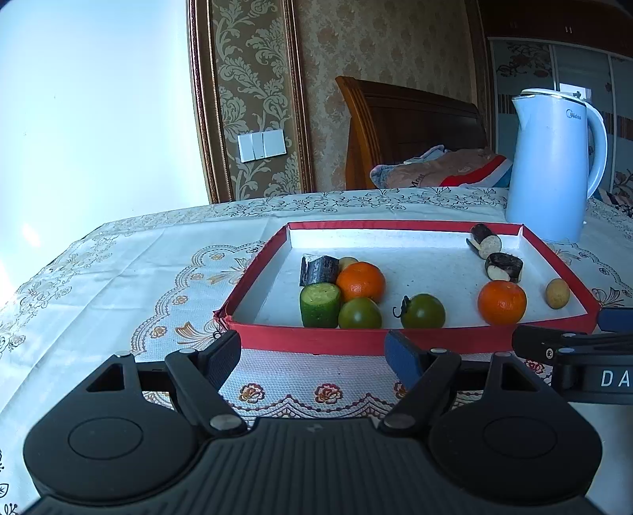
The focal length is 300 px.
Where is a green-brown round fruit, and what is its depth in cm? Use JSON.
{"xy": [359, 313], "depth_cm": 21.1}
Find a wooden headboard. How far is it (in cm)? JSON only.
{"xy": [396, 124], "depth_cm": 125.9}
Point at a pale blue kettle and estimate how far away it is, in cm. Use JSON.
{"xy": [552, 181], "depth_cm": 31.8}
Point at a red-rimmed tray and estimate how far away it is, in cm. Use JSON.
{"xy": [420, 256], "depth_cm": 33.1}
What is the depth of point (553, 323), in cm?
16.5
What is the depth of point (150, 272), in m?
0.362
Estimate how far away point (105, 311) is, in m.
0.283
